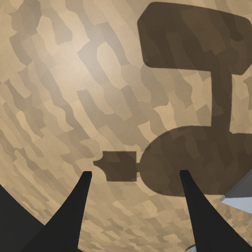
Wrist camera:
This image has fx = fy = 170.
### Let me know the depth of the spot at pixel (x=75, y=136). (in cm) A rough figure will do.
About 12 cm from the camera.

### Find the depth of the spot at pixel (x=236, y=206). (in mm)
Around 151 mm.

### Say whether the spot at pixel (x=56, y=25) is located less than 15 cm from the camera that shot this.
yes

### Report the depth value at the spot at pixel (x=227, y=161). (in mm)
It's about 129 mm away.

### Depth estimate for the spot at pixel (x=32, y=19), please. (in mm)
About 87 mm from the camera.

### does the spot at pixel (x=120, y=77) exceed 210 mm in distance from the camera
no

